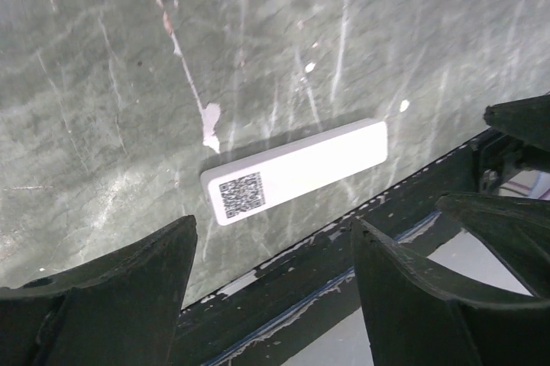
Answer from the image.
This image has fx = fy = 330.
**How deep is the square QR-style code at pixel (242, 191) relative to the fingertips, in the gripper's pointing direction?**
Looks like 53mm.

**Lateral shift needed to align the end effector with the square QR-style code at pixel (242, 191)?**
From here, 23mm to the left.

